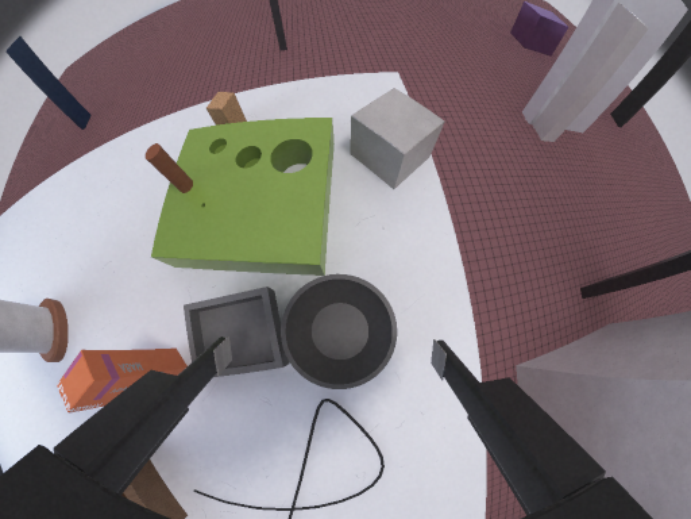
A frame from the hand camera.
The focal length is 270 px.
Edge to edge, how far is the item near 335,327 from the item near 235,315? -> 0.4 inches
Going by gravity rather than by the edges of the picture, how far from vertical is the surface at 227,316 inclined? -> 90°
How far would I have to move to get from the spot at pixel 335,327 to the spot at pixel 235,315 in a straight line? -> 3.5 inches
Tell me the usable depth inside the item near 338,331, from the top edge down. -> 1.3 inches
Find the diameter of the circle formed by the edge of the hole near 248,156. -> 1.0 inches
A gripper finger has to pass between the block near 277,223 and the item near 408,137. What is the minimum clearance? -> 0.7 inches
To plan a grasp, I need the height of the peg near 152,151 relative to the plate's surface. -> 2.3 inches
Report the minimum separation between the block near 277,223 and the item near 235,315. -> 0.6 inches
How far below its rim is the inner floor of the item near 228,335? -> 0.7 inches
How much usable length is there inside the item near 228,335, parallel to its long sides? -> 2.7 inches
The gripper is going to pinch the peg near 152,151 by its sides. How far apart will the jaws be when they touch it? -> 0.6 inches
